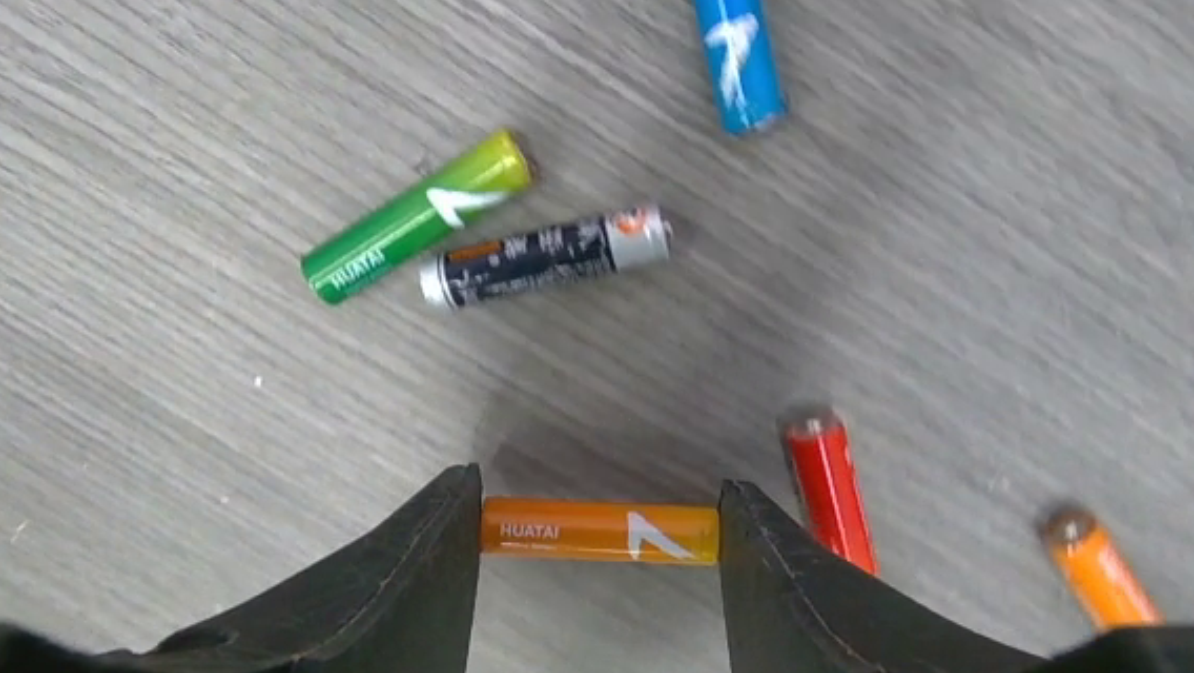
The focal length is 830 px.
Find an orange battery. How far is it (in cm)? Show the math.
Pixel: (539, 528)
Endpoints: (598, 560), (601, 504)
Apparent size = √((601 − 598)² + (560 − 504)²) = 56 px
Actual size ≈ 1.0 cm
Distance from the camera = focal length × actual size / apparent size = 830 × 1.0 / 56 = 14.8 cm
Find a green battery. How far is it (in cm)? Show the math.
Pixel: (488, 173)
Endpoints: (311, 287), (521, 153)
Apparent size = √((521 − 311)² + (287 − 153)²) = 249 px
Actual size ≈ 4.3 cm
Distance from the camera = focal length × actual size / apparent size = 830 × 4.3 / 249 = 14.3 cm
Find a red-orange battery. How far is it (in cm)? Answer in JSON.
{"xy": [814, 436], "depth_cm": 14.3}
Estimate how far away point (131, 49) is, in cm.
14.1
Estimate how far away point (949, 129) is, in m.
0.137
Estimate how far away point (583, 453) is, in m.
0.154
